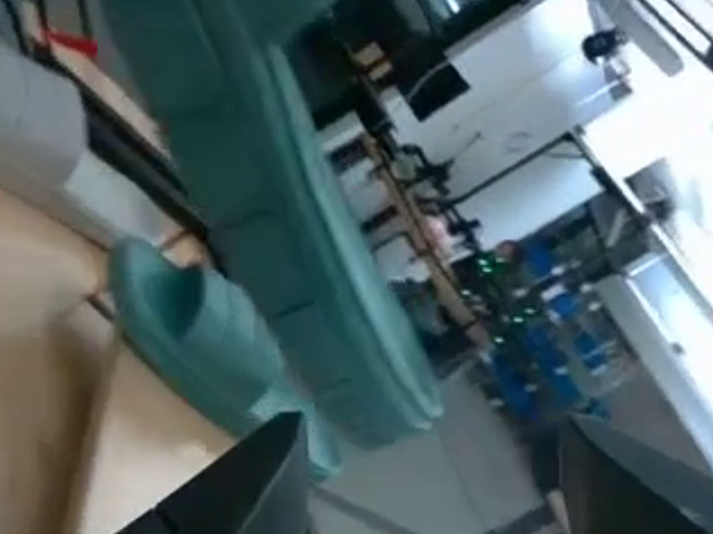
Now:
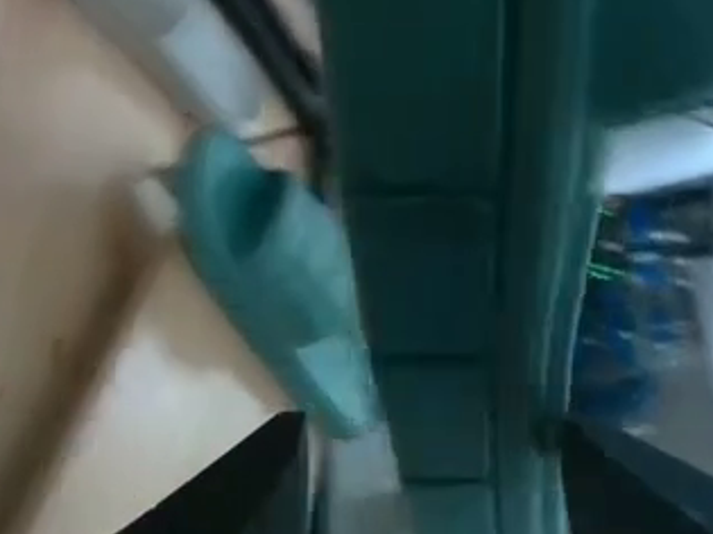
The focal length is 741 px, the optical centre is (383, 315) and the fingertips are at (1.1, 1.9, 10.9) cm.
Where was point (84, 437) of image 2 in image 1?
[91, 507]
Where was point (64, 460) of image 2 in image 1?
out of view
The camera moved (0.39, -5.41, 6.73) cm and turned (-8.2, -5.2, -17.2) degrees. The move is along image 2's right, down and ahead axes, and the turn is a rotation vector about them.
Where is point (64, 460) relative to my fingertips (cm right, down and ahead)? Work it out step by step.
Match in image 1: out of view, so can't triangulate
Depth: about 30.5 cm
Right of the camera = (x - centre x) * depth / focal length = (64 - 383) * 30.5 / 741 = -13.1 cm
Down from the camera = (y - centre y) * depth / focal length = (460 - 315) * 30.5 / 741 = 6.0 cm
Offset = (right, down, depth) - fingertips = (-13.1, 6.0, 30.5) - (1.1, 1.9, 10.9) = (-14.2, 4.1, 19.6) cm
Would the fingertips close on that exact spot? no
